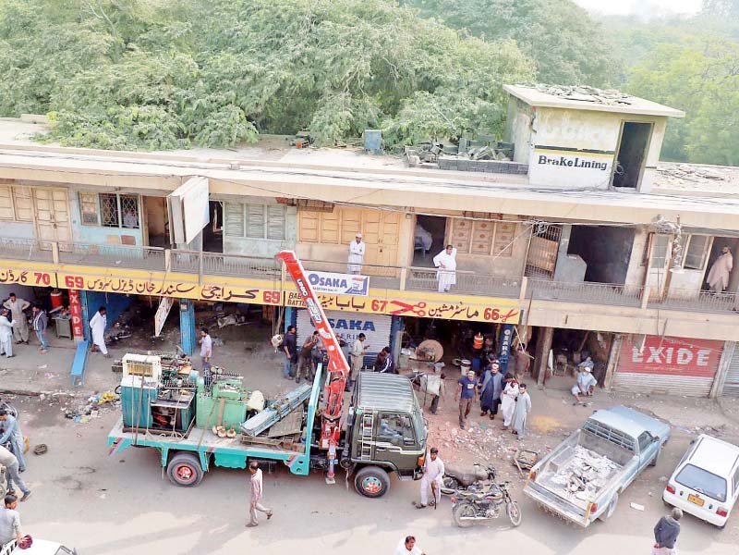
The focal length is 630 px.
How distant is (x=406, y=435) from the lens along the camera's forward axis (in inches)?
462

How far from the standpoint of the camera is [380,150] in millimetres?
19078

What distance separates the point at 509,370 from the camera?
691 inches

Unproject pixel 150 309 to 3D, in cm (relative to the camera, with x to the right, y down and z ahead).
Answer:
(-682, 99, 1967)

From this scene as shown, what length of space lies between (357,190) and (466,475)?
6.82 m

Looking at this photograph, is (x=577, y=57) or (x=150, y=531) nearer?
(x=150, y=531)

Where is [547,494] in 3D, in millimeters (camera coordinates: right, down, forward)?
(3327, 4053, 11836)

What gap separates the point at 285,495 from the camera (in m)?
12.2

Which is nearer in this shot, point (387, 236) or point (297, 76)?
point (387, 236)

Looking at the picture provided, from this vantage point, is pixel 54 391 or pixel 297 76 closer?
pixel 54 391

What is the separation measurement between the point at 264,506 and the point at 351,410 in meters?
2.40

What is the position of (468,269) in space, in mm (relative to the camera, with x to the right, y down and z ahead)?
(2681, -212, 17078)

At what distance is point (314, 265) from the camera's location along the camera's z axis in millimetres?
16594

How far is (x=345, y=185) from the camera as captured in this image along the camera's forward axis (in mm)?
14953

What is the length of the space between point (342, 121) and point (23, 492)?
13376 mm

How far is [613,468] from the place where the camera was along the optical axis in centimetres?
1280

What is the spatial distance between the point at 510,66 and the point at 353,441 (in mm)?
16932

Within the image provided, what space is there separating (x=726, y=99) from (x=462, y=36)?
15.9 m

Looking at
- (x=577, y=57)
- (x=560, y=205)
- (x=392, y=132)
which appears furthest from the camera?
(x=577, y=57)

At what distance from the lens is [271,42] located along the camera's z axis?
70.6ft

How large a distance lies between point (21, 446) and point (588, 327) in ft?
42.2

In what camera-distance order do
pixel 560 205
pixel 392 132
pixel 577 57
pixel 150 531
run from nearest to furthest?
pixel 150 531 → pixel 560 205 → pixel 392 132 → pixel 577 57

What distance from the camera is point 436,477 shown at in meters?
11.8
